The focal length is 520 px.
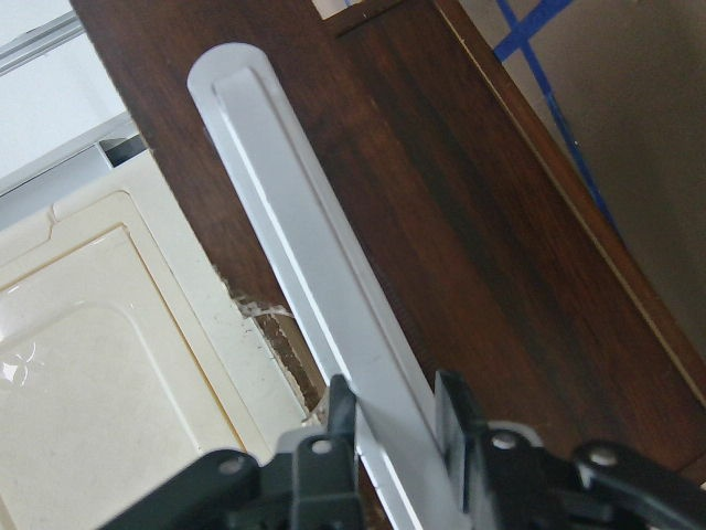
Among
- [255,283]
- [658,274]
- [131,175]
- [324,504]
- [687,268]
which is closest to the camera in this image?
[324,504]

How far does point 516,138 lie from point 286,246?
8.16 inches

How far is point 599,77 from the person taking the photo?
244 millimetres

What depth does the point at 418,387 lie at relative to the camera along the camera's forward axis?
0.148 m

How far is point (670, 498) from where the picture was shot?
9.0 cm

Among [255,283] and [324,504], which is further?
[255,283]

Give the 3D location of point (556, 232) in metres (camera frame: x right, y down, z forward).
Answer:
(0.112, -0.018, 0.298)

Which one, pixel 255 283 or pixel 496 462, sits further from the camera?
pixel 255 283

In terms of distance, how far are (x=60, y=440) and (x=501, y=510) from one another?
0.285 meters

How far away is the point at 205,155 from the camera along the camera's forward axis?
17.8 cm

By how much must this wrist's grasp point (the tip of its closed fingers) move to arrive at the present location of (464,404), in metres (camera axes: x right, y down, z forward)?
(0.014, -0.004, -0.031)

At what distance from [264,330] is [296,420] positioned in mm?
53

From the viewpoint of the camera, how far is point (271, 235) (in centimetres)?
15.2

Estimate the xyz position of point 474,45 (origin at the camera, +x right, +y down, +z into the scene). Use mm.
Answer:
(69, -132, 313)

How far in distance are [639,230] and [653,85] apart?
88 millimetres

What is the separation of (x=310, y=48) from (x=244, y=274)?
83mm

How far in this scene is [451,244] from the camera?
7.18 inches

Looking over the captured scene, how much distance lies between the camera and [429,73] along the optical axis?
0.311 metres

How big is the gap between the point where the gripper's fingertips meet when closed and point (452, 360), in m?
0.033

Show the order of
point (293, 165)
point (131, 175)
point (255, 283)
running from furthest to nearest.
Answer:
point (131, 175), point (255, 283), point (293, 165)

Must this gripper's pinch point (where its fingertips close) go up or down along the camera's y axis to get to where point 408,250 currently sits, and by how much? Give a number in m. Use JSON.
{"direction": "up", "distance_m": 0.043}

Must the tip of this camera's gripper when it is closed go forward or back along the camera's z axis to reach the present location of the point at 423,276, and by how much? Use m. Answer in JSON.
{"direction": "forward", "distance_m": 0.020}

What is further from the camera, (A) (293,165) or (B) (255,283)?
(B) (255,283)

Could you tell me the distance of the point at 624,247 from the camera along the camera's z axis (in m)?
0.296

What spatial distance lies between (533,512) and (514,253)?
0.748 feet

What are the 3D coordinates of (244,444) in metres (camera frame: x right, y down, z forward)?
(-0.065, 0.100, 0.284)

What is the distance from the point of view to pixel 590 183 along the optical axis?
11.57 inches
